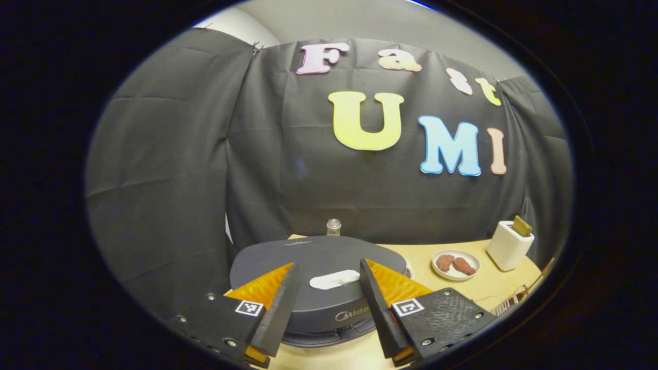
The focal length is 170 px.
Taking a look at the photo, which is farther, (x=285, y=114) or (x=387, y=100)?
(x=285, y=114)

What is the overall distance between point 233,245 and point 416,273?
943mm

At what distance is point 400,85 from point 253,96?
76.8 cm

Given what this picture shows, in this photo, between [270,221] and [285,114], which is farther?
[270,221]

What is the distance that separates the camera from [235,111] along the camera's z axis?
70.8cm

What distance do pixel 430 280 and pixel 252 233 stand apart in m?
0.85

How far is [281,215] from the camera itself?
756mm

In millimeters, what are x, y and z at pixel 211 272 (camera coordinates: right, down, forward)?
(-604, 508, 569)

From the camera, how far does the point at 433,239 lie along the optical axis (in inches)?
26.35

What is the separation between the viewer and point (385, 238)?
70.7 cm

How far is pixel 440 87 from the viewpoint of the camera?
0.58 m

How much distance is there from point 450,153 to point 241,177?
1.03 meters

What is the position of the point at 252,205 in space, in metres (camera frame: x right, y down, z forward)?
(-0.380, 0.112, 0.750)

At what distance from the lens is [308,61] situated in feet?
2.22

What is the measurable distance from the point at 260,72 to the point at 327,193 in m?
0.91

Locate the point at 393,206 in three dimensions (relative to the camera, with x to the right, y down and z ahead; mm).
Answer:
(290, 108, 684)

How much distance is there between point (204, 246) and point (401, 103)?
1226mm

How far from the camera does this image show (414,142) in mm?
641

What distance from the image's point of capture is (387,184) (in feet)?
2.22

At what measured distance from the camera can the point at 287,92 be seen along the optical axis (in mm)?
690
